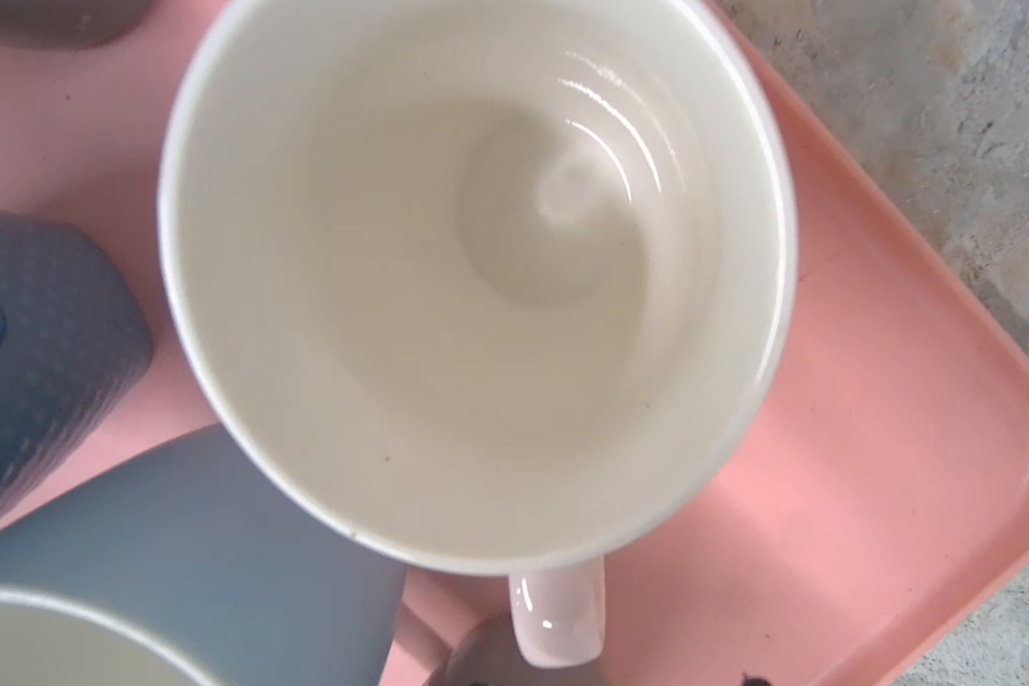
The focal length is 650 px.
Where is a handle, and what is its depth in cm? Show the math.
Location: (558, 616)
Edge pixels: (513, 621), (604, 610)
Span in the image = sqrt((604 - 513)^2 + (621 - 610)^2) = 92 px
Actual span: about 1.6 cm
Depth = focal length * actual span / span in the image = 650 * 1.6 / 92 = 11.3 cm
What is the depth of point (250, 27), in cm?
8.1
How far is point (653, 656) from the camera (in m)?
0.222
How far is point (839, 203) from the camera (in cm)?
18.4
